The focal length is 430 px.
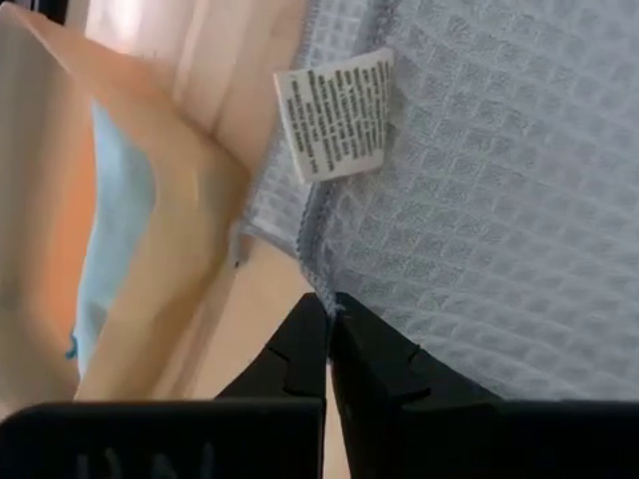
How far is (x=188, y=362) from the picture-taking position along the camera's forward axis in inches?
10.29

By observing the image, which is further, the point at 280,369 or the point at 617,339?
the point at 617,339

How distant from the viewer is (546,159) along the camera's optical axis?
141mm

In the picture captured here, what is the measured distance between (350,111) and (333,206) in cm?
2.9

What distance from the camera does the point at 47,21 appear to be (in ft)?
0.822

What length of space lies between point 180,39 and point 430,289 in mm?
209

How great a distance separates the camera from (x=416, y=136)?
133mm

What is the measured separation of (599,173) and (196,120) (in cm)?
19.6

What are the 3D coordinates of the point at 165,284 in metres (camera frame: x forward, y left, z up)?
(0.222, 0.082, -0.024)

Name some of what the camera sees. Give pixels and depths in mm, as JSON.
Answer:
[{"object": "white care label", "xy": [334, 112], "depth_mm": 127}]

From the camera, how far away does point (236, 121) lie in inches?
9.07

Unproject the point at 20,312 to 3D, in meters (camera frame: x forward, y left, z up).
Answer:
(0.367, 0.272, -0.066)

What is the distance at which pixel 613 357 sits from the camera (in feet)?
0.461

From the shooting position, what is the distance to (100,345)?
0.709 ft

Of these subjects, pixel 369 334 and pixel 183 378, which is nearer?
pixel 369 334

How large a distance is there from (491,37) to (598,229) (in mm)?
68

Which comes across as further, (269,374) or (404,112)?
(404,112)

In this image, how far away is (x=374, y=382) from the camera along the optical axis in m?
0.064
